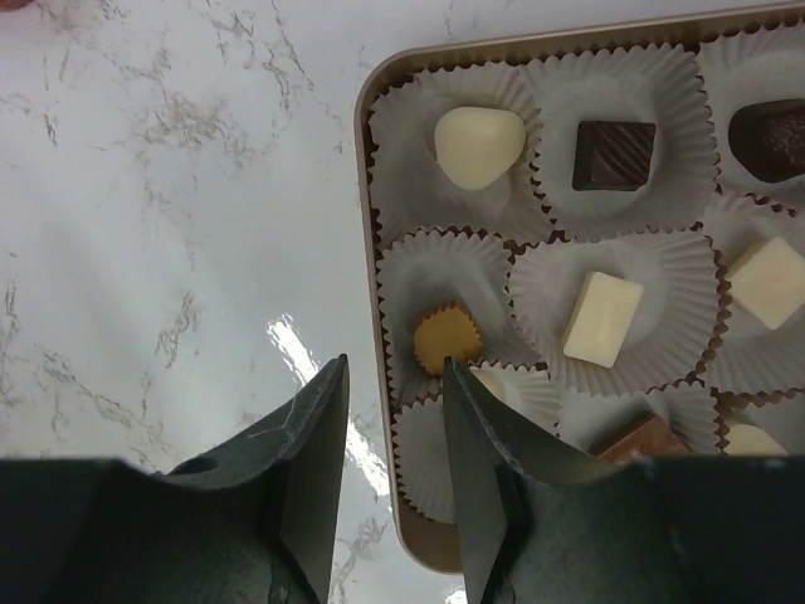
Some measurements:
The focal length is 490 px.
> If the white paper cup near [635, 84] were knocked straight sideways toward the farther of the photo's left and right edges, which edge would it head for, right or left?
left
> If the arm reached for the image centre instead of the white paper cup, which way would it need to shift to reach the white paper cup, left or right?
right
